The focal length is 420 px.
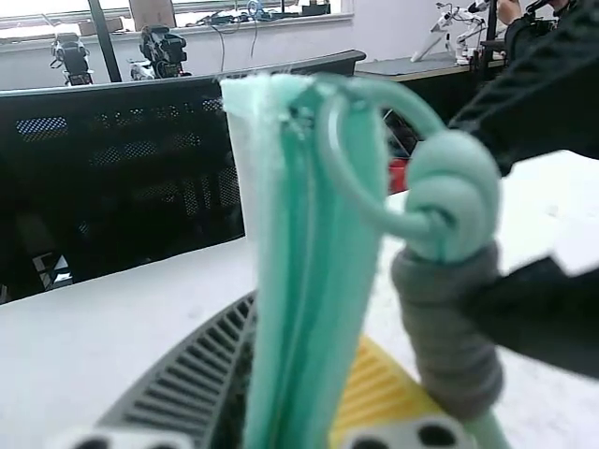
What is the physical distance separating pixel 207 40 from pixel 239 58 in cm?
15.8

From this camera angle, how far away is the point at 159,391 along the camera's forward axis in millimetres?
92

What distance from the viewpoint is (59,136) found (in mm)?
461

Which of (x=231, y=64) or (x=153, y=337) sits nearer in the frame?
(x=153, y=337)

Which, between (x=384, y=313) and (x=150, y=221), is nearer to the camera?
(x=384, y=313)

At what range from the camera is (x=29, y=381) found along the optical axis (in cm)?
34.0

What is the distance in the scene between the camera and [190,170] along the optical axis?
559 mm

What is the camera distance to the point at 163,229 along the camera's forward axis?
1.969 ft

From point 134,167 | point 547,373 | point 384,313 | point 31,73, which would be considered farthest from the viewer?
point 31,73

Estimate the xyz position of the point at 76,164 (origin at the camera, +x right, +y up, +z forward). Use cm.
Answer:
(-26.0, 7.1, 49.3)

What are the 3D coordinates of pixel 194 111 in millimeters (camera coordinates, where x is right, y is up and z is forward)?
(-123, 132, 492)

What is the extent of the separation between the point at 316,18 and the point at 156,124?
1.82 m

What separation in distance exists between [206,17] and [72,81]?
1.06m

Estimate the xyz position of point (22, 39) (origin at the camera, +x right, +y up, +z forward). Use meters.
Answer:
(-1.044, 0.700, 1.587)

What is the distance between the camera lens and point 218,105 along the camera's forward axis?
19.69 inches

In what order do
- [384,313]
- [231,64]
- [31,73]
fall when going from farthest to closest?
[231,64], [31,73], [384,313]

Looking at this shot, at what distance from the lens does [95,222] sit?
56.8 cm

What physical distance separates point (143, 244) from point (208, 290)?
21.4cm

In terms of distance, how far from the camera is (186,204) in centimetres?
59.1

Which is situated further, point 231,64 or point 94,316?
point 231,64

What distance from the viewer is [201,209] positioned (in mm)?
604

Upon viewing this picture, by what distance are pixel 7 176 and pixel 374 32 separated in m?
2.07

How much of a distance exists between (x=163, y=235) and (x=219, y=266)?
163 millimetres
